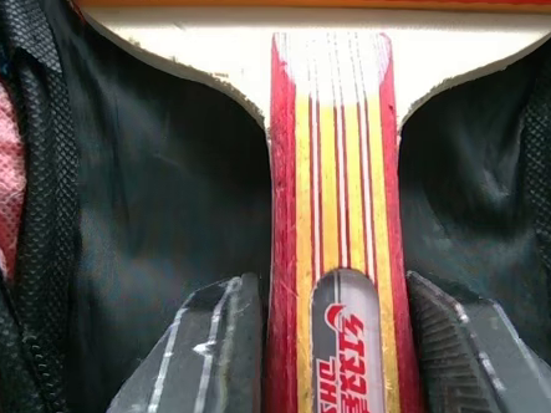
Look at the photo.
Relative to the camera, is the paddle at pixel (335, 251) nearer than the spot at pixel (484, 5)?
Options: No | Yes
Yes
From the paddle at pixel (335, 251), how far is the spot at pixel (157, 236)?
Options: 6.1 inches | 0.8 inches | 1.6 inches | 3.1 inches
1.6 inches
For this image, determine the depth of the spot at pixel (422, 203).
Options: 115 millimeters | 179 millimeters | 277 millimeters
115 millimeters
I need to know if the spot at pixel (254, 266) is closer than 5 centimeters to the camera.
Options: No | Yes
No
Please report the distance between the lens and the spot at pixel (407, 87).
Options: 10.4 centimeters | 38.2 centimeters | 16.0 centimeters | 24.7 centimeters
10.4 centimeters
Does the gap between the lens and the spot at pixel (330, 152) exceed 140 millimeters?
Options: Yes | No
No
